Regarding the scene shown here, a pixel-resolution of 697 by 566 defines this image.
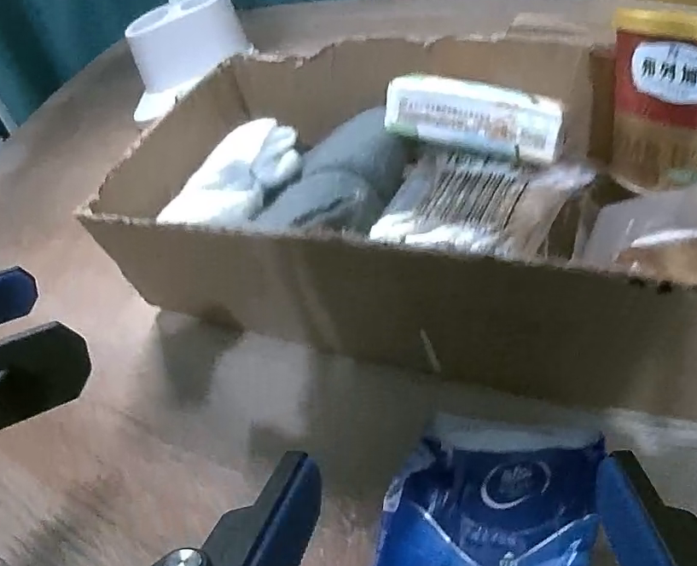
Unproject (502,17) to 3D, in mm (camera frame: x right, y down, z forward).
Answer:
(111, -214, 367)

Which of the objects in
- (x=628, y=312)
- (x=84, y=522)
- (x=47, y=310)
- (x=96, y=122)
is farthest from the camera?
(x=96, y=122)

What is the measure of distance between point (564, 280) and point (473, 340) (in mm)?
42

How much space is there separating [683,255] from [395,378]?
103 millimetres

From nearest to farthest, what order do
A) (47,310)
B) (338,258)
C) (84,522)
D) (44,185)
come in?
(338,258) → (84,522) → (47,310) → (44,185)

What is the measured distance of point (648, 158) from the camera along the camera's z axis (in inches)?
5.50

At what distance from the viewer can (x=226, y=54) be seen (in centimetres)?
38.6

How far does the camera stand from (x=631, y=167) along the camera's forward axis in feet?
0.482

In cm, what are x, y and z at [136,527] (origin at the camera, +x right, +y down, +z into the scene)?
(-8.3, 8.7, 17.0)

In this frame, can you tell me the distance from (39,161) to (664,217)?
499 mm

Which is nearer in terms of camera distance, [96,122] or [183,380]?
[183,380]

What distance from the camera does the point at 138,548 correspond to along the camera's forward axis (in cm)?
16.4

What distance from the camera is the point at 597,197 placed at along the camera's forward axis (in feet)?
0.538

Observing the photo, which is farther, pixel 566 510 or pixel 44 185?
pixel 44 185

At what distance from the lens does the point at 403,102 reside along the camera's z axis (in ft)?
0.596

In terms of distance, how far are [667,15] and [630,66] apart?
2.1 centimetres

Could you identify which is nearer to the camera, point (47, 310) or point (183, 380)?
point (183, 380)

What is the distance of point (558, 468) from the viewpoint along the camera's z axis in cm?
12.6

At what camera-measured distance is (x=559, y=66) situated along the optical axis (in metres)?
0.186

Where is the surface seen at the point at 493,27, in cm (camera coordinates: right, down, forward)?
(10.1, -19.6, 35.5)

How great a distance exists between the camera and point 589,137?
0.200 m

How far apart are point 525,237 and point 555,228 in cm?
1.2

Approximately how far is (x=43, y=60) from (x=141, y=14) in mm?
147
